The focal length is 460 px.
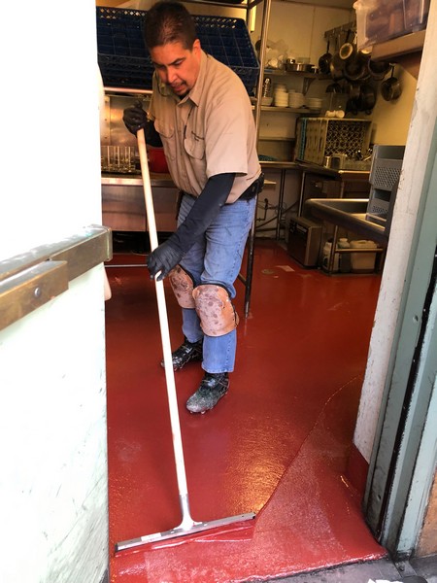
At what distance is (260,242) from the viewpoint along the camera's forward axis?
17.4ft

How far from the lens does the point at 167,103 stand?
2010 mm

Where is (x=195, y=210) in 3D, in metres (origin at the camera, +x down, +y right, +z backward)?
(-0.31, -0.09, -1.74)

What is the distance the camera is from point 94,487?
3.34 ft

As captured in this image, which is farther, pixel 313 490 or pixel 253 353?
pixel 253 353

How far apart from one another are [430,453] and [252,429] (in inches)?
33.6

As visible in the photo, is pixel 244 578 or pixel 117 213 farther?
pixel 117 213

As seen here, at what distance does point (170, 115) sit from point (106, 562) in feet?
5.50

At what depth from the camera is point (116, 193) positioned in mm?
3293

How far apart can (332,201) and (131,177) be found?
4.41 feet

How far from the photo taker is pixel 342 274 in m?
4.20

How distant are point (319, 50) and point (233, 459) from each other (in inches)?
199

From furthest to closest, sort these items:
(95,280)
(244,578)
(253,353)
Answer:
(253,353), (244,578), (95,280)

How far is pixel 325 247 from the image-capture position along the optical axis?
4.23 meters

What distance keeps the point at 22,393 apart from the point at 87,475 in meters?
0.36

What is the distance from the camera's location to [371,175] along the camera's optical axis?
195 cm

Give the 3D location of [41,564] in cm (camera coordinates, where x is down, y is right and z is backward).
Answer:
(50, -32, -83)

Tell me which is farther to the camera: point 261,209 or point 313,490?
point 261,209

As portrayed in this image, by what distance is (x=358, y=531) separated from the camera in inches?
59.0

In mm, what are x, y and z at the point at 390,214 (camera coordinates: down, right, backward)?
(-262, 586, -1552)

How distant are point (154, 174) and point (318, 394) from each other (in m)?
1.98

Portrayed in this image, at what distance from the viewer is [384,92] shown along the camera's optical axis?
187 inches

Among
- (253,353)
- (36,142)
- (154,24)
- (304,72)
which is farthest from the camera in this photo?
(304,72)
